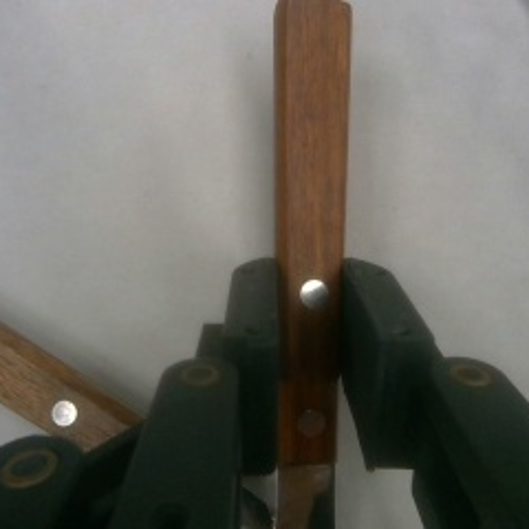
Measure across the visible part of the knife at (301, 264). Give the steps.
True span ≈ 1.1 cm
Edges: (278, 264), (340, 264)
Span in the image = 340 - 278 = 62 px
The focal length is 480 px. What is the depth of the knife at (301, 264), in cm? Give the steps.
Distance from the camera = focal length * true span / span in the image = 480 * 1.1 / 62 = 8.5 cm
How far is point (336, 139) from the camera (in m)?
0.083
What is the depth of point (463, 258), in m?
0.122
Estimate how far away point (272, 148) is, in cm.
12.6
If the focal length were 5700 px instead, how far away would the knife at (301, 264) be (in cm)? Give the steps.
Distance from the camera = focal length * true span / span in the image = 5700 * 1.1 / 62 = 101.1 cm
